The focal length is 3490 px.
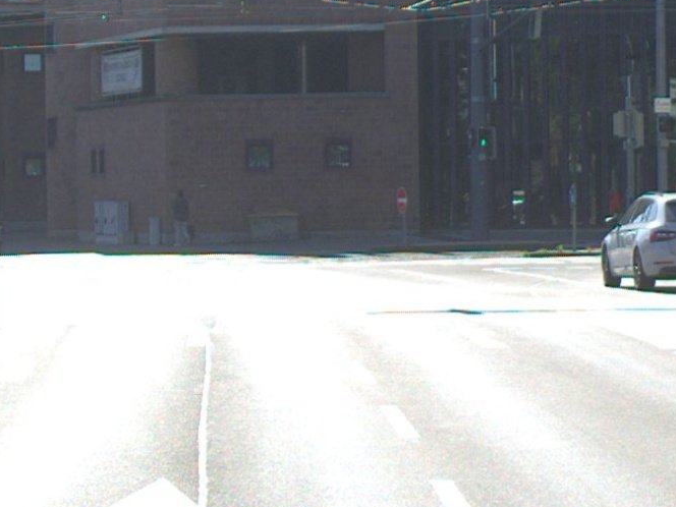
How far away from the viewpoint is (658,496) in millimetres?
17350

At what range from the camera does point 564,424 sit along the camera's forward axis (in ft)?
74.0

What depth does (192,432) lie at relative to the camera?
21503mm

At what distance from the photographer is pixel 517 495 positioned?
1728cm

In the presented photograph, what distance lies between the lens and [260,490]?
690 inches

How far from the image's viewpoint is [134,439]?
2059cm

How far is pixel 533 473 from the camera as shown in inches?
734

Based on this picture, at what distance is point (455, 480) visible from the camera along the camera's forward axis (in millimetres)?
18171

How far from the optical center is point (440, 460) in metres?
19.3
